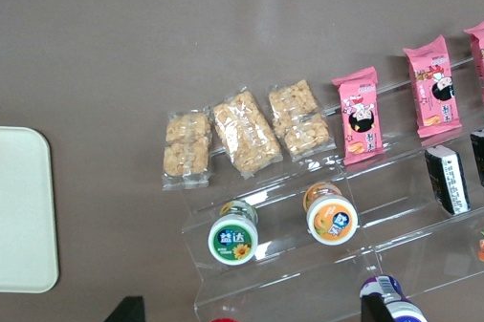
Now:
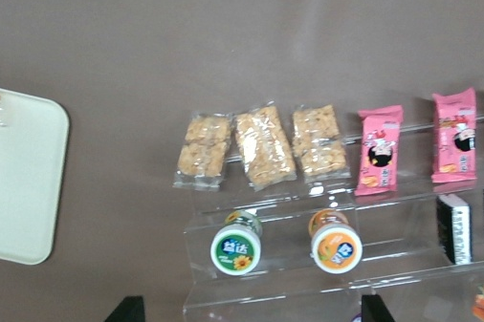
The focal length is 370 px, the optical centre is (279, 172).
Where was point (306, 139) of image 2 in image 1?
[286, 119]
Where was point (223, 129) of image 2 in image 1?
[201, 124]
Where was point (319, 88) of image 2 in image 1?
[289, 65]
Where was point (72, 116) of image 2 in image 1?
[50, 139]
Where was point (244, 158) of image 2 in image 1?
[228, 148]
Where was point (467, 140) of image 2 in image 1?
[446, 89]
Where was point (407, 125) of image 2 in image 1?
[385, 85]
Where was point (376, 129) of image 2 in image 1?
[353, 95]
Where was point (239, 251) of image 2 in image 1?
[236, 240]
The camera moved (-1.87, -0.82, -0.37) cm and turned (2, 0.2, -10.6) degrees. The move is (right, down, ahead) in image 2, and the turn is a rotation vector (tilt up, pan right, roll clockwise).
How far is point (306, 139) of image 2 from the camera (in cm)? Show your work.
Same point in image 1: (286, 119)
Lens distortion: small
With the camera's turn undone = (286, 119) rotated by (-2, -0.2, 10.6) degrees = (293, 134)
Disparity in x = 293 - 306 = -13 px
Pixels from centre = 293 - 279 = 14 px
Depth = (focal length * move right - pixels from centre * move ahead) / disparity = (370 * (-1.87) - 14 * (-0.37)) / (-13) = (-691.9 - (-5.18)) / (-13) = -686.72 / (-13) = 52.8 cm
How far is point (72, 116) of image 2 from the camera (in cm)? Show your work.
Same point in image 1: (50, 139)
Lens distortion: small
With the camera's turn undone = (50, 139) rotated by (-2, -0.2, 10.6) degrees = (58, 110)
Disparity in x = 58 - 72 = -14 px
Pixels from centre = 58 - 279 = -221 px
Depth = (focal length * move right - pixels from centre * move ahead) / disparity = (370 * (-1.87) - (-221) * (-0.37)) / (-14) = (-691.9 - 81.77) / (-14) = -773.67 / (-14) = 55.3 cm
